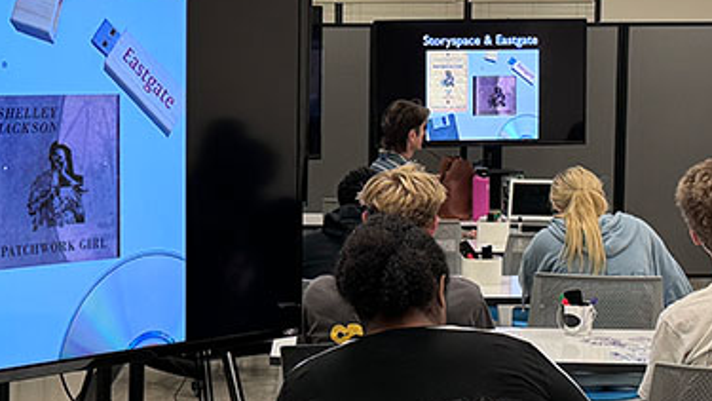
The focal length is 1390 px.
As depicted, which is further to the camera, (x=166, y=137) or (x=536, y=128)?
(x=536, y=128)

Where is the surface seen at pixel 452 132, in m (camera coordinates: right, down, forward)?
(0.61, -0.43, 8.92)

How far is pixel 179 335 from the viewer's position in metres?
2.00

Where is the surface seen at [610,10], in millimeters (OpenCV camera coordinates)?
(2506, -1872, 14001)

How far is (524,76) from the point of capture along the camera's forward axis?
29.7 feet

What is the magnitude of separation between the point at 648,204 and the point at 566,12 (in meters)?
3.69

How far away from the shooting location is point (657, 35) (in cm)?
1012

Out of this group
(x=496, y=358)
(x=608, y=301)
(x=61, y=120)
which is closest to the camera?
(x=61, y=120)

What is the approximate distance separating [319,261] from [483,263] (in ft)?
3.27

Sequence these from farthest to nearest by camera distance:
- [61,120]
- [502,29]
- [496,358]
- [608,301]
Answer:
1. [502,29]
2. [608,301]
3. [496,358]
4. [61,120]

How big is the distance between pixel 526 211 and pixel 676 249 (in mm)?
3535

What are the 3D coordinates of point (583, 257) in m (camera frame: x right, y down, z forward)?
(0.77, 0.19, 4.76)

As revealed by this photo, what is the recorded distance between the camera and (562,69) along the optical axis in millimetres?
9146

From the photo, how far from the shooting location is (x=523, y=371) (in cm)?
217

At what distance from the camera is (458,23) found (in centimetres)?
900

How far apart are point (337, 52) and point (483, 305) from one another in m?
5.94

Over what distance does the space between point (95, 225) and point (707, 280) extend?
30.0ft

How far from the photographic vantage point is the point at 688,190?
3594mm

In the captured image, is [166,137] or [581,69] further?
[581,69]

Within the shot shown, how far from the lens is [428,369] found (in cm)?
213

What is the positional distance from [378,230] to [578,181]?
2.48m

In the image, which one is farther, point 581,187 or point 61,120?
point 581,187

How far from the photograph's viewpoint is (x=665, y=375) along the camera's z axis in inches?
125
